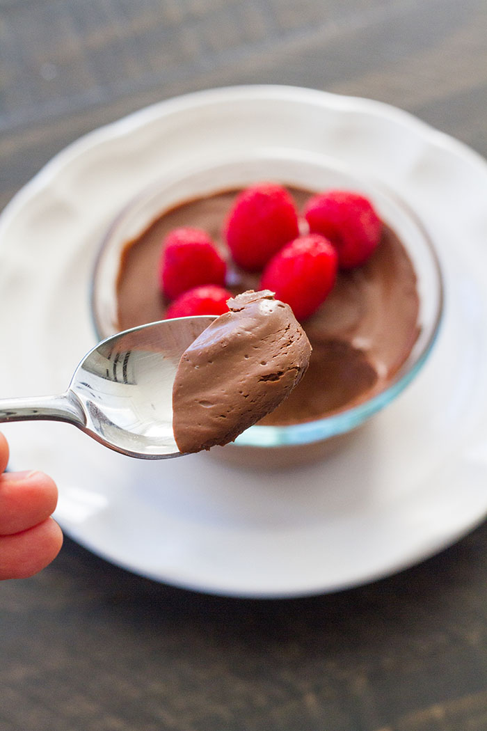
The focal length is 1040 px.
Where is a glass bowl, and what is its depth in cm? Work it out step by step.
Position in the image: (305, 179)
Edges: (161, 179), (403, 386)
Span in the image = sqrt((403 - 161)^2 + (386 - 179)^2) = 318 px
Physical span: about 9.4 cm
Distance = focal length * physical span / span in the image = 1040 * 9.4 / 318 = 30.7 cm
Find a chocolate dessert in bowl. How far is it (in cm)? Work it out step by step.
Position in the image: (337, 329)
Edges: (127, 206), (419, 367)
Span in the image = sqrt((419 - 127)^2 + (367 - 206)^2) = 333 px
Physical span: about 9.7 cm
Distance = focal length * physical span / span in the image = 1040 * 9.7 / 333 = 30.3 cm
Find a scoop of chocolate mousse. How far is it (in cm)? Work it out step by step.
Position in the image: (238, 370)
Edges: (178, 448), (288, 305)
Span in the image = sqrt((288 - 178)^2 + (448 - 305)^2) = 180 px
Physical span: about 4.0 cm
Distance = focal length * physical span / span in the image = 1040 * 4.0 / 180 = 23.1 cm
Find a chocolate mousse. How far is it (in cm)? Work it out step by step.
Position in the image: (332, 333)
Edges: (126, 249), (409, 350)
Span in the image = sqrt((409 - 126)^2 + (350 - 249)^2) = 300 px
Physical span: about 8.7 cm
Distance = focal length * physical span / span in the image = 1040 * 8.7 / 300 = 30.2 cm
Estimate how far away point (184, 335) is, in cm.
24.5
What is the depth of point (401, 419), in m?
0.304
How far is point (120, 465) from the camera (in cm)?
29.5
